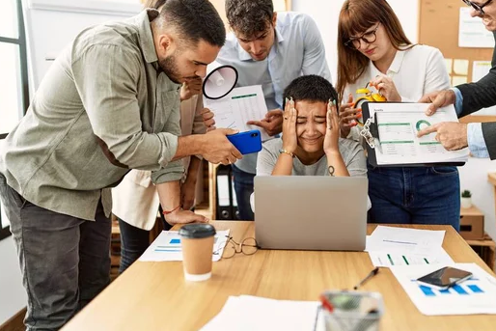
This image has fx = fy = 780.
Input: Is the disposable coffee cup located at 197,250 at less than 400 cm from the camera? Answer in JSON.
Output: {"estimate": true}
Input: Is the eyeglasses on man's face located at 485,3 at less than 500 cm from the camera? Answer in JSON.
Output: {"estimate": true}
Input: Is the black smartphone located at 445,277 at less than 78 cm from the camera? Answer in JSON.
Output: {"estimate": false}
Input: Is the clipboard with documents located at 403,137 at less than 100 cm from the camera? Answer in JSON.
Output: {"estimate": false}
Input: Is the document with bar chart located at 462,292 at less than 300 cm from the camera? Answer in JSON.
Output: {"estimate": true}
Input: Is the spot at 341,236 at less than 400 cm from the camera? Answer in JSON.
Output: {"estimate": true}
